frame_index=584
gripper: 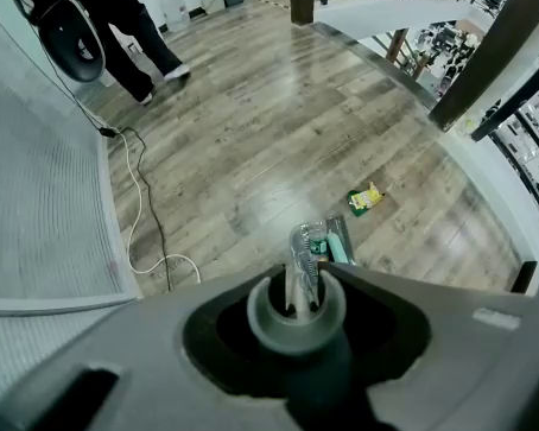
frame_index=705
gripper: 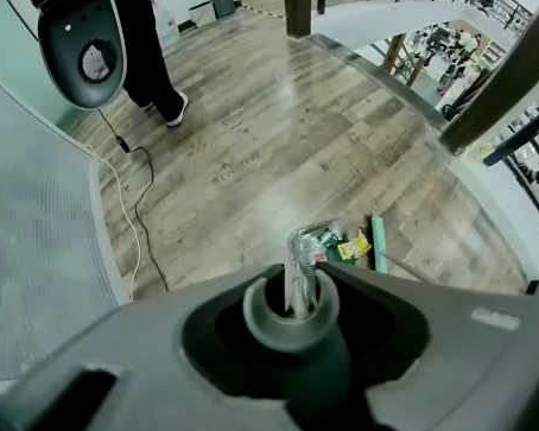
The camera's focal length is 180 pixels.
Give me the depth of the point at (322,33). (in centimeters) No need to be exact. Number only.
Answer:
102
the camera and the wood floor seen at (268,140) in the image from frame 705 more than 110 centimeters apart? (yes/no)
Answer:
no
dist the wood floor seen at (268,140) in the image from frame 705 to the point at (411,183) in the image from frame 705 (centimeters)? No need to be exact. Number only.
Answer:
75
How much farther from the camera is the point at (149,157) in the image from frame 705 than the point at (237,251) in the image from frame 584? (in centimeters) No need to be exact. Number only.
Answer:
19
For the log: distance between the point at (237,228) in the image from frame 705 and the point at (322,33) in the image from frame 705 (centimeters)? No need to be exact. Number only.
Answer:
174
